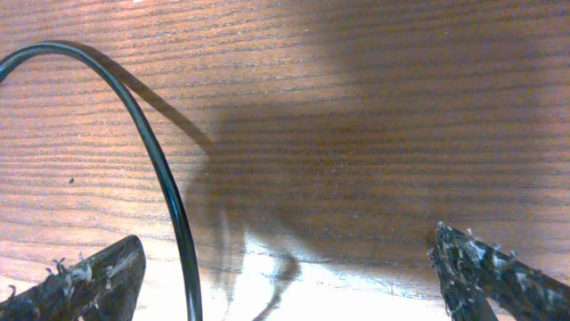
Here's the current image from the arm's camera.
Input: How long would a straight line from the point at (178,51) to the point at (189,158) be? (Unit: cm) Reply in plain English.
Output: The real-world distance between the point at (178,51) and the point at (189,158) is approximately 4.3 cm.
Input: Which of the point at (397,19) and the point at (144,167) is at the greater distance from the camera? Reply in plain English.
Output: Out of the point at (397,19) and the point at (144,167), the one further from the camera is the point at (144,167).
Input: How far is the point at (117,177) from where the picture was taken? (Unit: cm) Reply in plain English.
Output: The estimated depth of the point at (117,177) from the camera is 12.5 cm.
